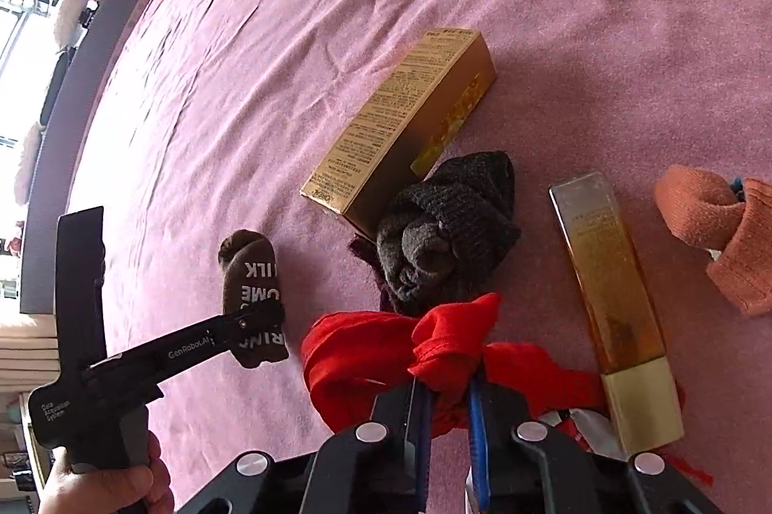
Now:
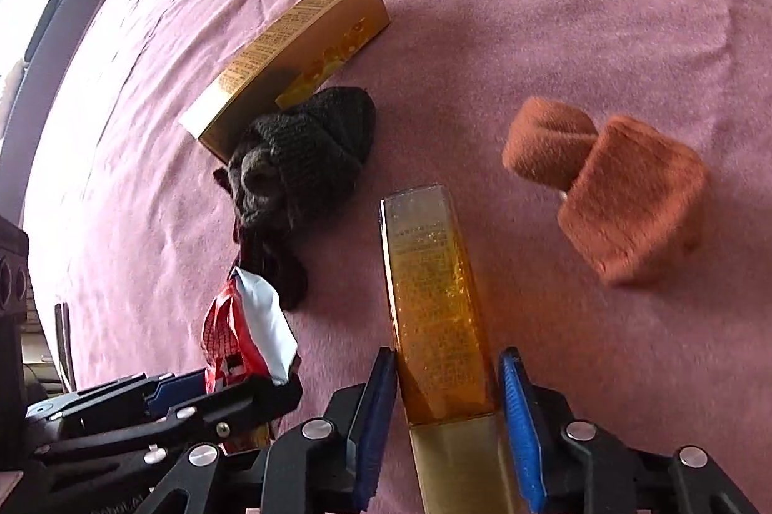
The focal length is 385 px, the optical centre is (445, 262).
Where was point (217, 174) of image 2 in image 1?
[355, 246]
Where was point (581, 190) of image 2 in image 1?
[734, 250]
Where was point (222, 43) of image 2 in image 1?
[291, 97]
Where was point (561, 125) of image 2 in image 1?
[713, 195]
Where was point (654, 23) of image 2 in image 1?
[742, 71]
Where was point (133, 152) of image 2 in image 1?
[201, 215]
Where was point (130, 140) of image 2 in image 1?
[193, 203]
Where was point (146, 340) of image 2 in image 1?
[252, 412]
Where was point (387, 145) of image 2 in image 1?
[532, 206]
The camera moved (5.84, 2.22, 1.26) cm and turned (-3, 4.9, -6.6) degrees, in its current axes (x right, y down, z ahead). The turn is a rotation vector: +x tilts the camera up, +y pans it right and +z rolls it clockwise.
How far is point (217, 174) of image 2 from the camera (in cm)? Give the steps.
In image 1: (355, 246)
Lens distortion: too large to triangulate
Depth ≈ 16.9 cm
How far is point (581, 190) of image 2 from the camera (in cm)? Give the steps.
In image 1: (734, 250)
Lens distortion: too large to triangulate
Depth ≈ 11.0 cm
